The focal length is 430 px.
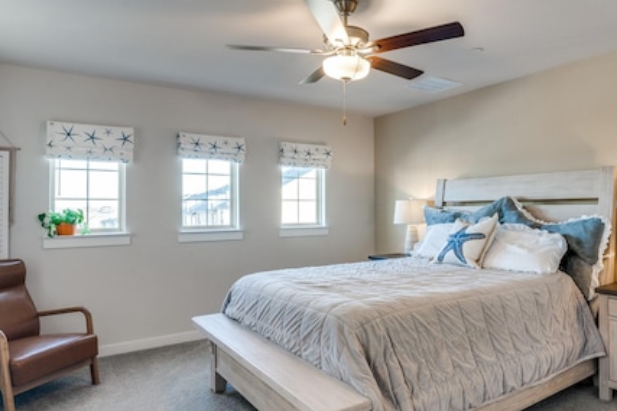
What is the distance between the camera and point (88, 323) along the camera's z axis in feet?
12.5

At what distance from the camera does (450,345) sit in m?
2.21

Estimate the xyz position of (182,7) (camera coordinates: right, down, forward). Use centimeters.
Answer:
(-75, -121, 274)

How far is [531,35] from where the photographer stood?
2.90 m

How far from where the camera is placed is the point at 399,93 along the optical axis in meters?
4.57

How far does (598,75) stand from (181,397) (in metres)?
4.12

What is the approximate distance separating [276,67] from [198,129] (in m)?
1.34

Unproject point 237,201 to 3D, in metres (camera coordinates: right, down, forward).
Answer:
(-0.76, -0.05, 4.93)

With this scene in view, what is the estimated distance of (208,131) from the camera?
475 cm

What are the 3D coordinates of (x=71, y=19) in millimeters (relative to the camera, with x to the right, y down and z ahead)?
(-1504, -1204, 2984)

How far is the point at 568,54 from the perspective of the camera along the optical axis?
3.24m

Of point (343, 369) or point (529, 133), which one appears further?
point (529, 133)

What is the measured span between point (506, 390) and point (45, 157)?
4.12 metres

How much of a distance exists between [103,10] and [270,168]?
252 cm

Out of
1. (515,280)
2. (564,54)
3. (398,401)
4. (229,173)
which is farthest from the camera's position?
(229,173)

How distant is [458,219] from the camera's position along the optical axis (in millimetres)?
3945

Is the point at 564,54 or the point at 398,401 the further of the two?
the point at 564,54

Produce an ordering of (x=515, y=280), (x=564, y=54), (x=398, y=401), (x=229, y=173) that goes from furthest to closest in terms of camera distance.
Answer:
(x=229, y=173), (x=564, y=54), (x=515, y=280), (x=398, y=401)

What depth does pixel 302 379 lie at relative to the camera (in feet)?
6.85

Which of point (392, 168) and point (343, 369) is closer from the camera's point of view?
point (343, 369)

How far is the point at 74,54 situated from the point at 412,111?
3501mm

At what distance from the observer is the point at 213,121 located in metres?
4.77

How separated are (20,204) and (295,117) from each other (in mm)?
2786
